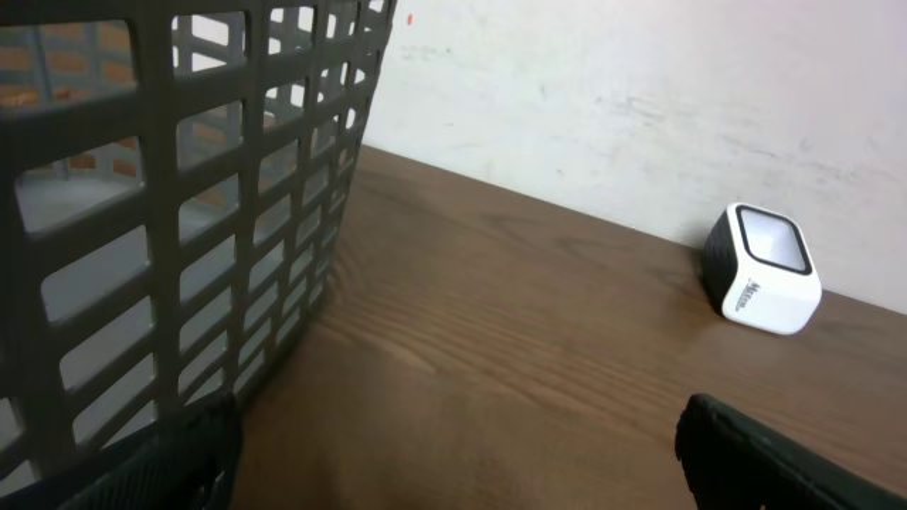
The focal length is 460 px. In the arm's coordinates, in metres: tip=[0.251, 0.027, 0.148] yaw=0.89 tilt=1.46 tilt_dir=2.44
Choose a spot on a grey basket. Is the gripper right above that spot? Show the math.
Grey basket: pixel (184, 105)
Going straight down, the gripper lands: below the image
Gap right in the image ≈ -0.075 m
Gap up in the image ≈ 0.048 m
Image right, in the arm's axes = (cos(yaw), sin(yaw)) = (cos(0.89), sin(0.89)) = (0.629, 0.777)
Image up, in the arm's axes = (-sin(yaw), cos(yaw)) = (-0.777, 0.629)
Move = gap right × image right + gap up × image up = -0.075 × (0.629, 0.777) + 0.048 × (-0.777, 0.629) = (-0.084, -0.028) m
New position = tip + move = (0.251, 0.027) + (-0.084, -0.028) = (0.167, -0.001) m
Distance to move = √((-0.084)² + (-0.028)²) = 0.089 m
Lined up (within 0.02 m)? 0.089 ≥ 0.02, so no
